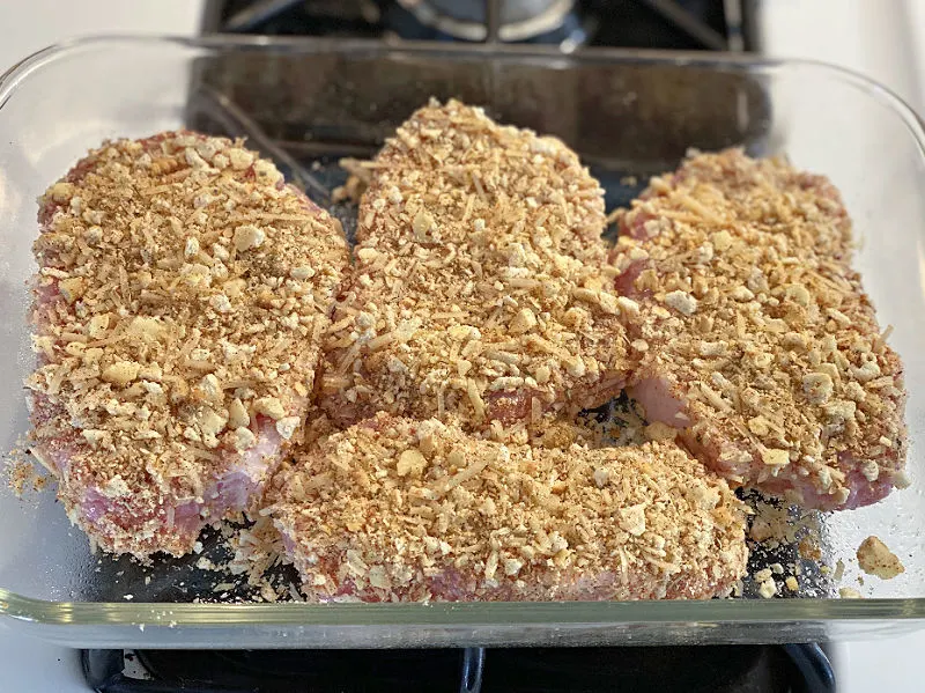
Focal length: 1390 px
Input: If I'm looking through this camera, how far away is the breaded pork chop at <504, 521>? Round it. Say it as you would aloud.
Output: Thirty-seven centimetres.
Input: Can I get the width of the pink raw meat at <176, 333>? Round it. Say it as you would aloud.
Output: Eight centimetres.
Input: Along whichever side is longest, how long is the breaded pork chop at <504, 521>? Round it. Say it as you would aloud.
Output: Thirteen centimetres.
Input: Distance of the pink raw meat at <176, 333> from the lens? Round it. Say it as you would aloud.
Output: Thirty-nine centimetres.
